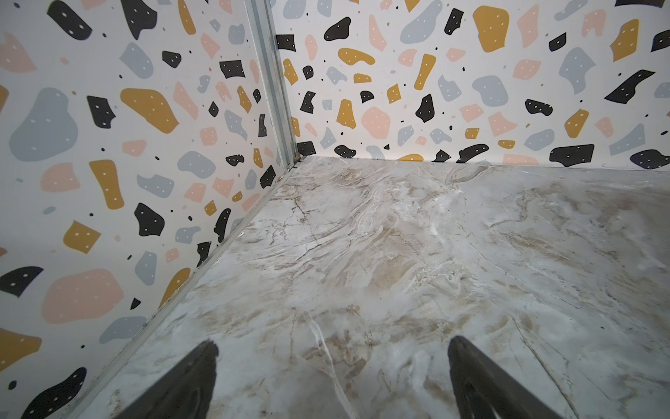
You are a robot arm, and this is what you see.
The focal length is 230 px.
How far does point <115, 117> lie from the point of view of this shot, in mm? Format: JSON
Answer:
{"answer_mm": 251}
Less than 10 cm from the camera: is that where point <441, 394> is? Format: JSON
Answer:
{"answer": false}
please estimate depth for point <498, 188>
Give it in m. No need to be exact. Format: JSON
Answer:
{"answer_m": 0.35}
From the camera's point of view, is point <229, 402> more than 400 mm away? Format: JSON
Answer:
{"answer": false}
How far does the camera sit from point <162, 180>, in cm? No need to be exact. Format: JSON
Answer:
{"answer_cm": 30}
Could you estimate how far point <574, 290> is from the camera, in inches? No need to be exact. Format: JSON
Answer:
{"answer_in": 9}
